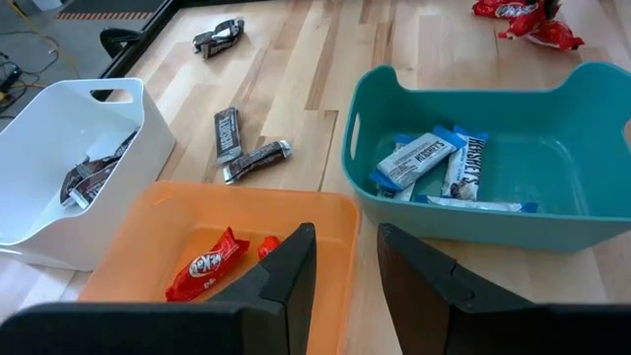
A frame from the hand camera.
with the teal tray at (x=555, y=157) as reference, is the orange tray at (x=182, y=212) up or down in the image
Down.

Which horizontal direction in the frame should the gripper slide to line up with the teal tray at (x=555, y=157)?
Right.

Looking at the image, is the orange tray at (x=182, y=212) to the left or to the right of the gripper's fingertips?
Left.

